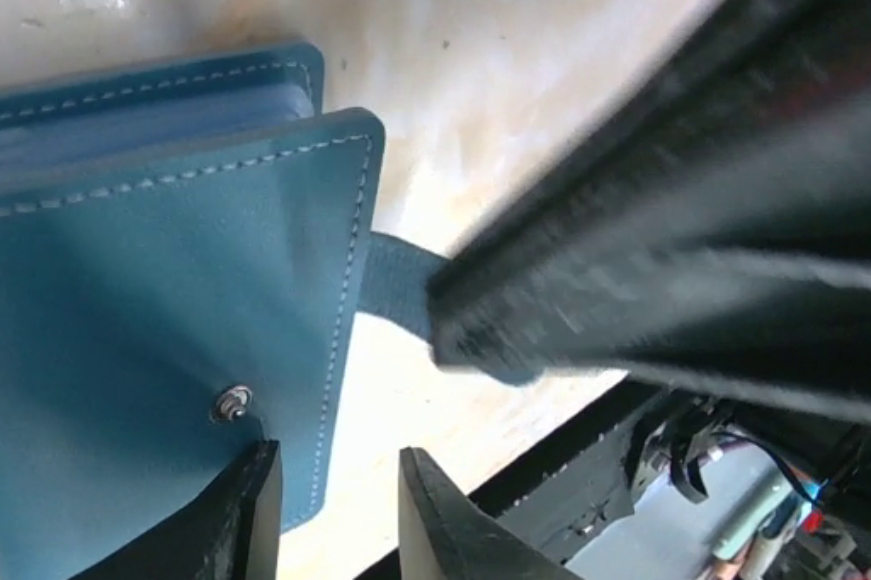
- Does the snap button appear on the right-hand side relative to the gripper?
= no
- Is the strap less than 6 cm from where the fingers end?
= yes
- Estimate the distance between the camera and the snap button. In cm, please. Round it. Just the number.
= 13
